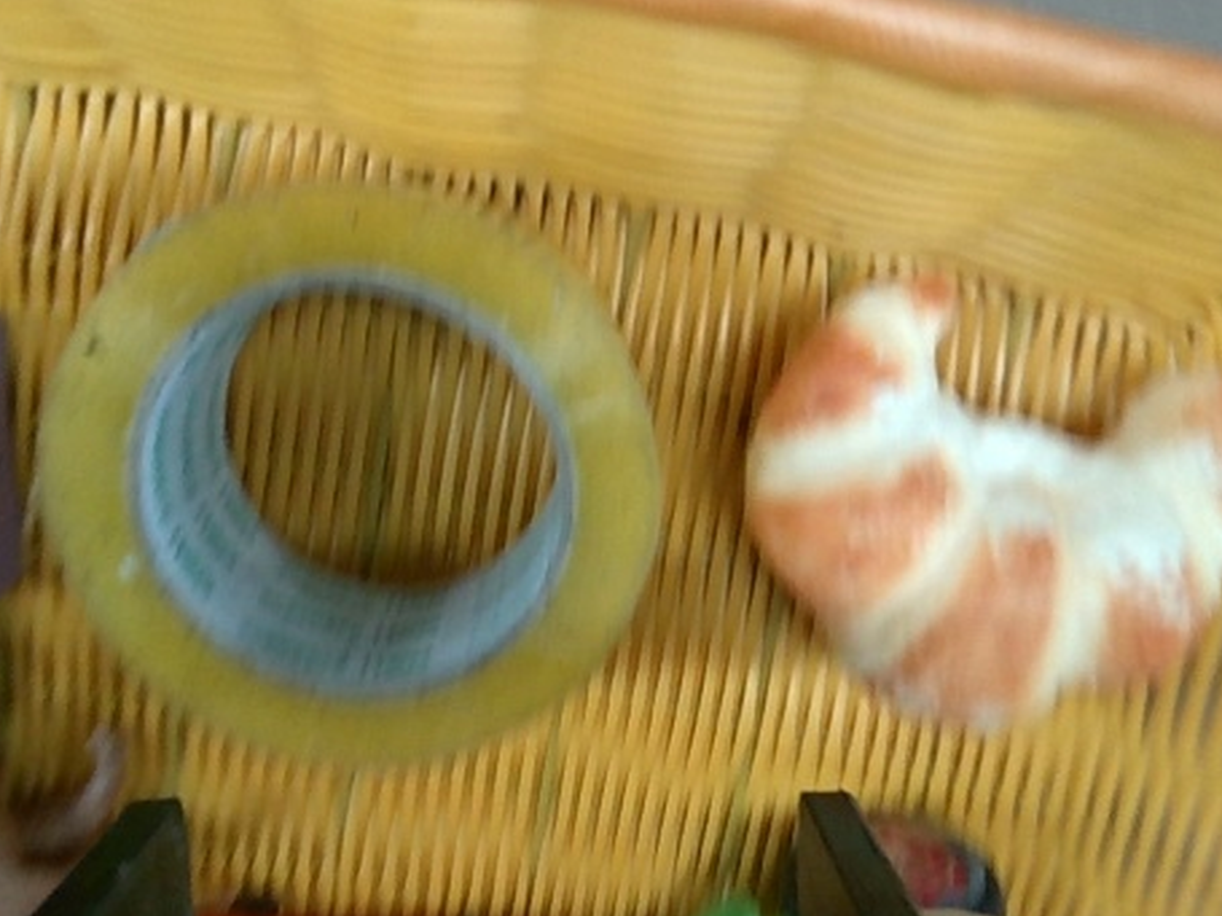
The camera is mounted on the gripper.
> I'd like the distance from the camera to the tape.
approx. 20.5 cm
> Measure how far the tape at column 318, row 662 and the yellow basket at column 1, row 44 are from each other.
approx. 13.5 cm
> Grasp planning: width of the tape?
approx. 11.0 cm
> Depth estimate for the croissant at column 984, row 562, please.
approx. 19.1 cm
